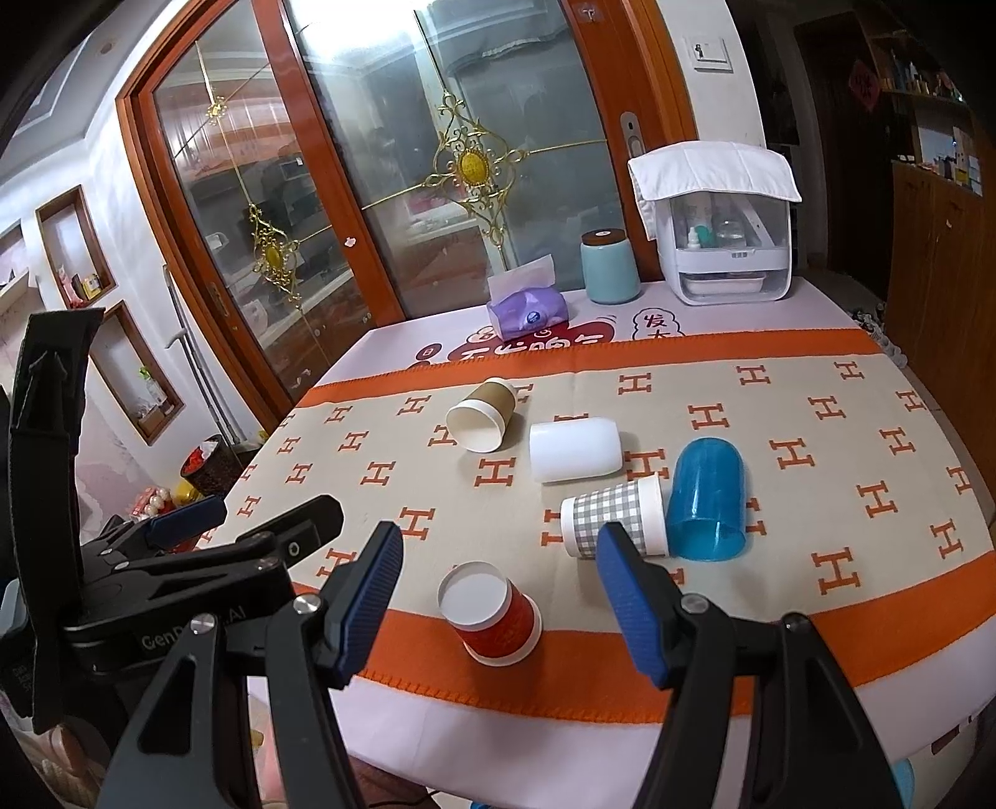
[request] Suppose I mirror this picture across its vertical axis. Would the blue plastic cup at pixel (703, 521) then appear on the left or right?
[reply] left
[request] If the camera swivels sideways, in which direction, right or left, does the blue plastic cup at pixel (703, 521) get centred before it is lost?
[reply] right
